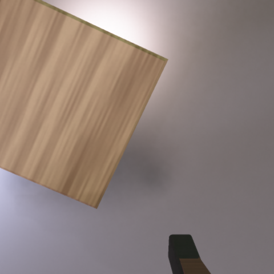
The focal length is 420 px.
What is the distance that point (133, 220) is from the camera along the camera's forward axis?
17.8 centimetres

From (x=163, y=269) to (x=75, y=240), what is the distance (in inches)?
1.61

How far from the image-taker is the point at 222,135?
17.2 cm

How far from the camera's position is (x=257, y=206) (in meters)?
0.180

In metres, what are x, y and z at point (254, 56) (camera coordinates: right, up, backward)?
(0.045, 0.031, -0.166)

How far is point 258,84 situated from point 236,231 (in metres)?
0.063

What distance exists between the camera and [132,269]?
0.183m

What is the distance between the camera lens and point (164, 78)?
0.165 m

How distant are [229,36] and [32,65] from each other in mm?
83

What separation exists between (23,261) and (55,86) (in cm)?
9.7

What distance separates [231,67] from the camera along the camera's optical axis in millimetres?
166

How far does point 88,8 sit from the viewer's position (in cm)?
15.8

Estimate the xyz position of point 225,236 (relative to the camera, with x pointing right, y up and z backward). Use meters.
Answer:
(0.038, -0.042, -0.182)

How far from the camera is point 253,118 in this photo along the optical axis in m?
0.171

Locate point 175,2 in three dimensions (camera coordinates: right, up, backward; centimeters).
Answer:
(1.4, 5.1, -15.9)

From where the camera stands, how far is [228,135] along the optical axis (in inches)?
6.78
